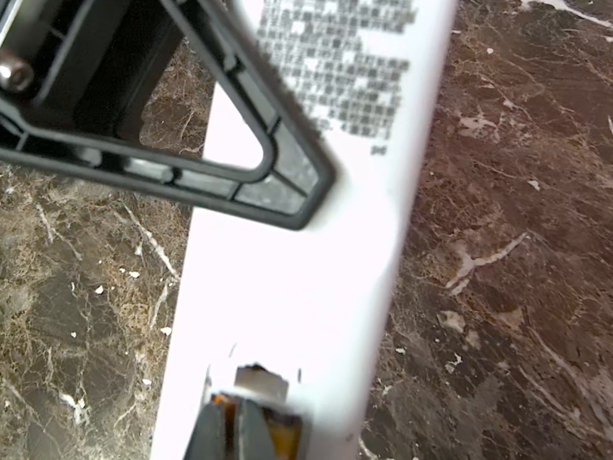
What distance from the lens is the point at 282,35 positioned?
0.09 metres

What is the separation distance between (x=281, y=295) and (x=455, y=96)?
0.35 metres

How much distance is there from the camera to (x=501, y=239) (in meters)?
0.33

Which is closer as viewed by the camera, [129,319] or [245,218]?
[245,218]

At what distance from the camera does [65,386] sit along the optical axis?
0.29 m

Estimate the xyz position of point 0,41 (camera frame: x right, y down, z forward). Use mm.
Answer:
(-60, -35, 69)

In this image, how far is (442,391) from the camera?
0.29m

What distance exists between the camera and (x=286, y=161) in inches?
3.43

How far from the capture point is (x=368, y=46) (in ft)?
0.29

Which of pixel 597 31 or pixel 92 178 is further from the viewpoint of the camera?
pixel 597 31

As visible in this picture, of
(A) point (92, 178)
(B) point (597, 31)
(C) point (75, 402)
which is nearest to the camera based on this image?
(A) point (92, 178)

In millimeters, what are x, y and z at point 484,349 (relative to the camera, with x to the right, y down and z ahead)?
(108, 69, 301)

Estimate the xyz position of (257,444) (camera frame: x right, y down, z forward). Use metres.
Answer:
(-0.010, 0.036, 0.079)

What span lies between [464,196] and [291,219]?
28.7cm

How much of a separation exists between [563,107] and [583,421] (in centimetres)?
22.3

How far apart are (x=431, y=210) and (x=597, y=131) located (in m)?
0.14

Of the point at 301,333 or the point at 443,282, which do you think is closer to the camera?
the point at 301,333

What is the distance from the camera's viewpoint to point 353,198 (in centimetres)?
9.2

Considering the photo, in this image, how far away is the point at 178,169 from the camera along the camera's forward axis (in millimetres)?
86

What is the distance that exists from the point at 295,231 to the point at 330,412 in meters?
0.04

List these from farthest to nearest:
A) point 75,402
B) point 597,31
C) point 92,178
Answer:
point 597,31, point 75,402, point 92,178

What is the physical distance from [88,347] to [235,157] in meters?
0.28

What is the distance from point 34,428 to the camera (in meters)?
0.28
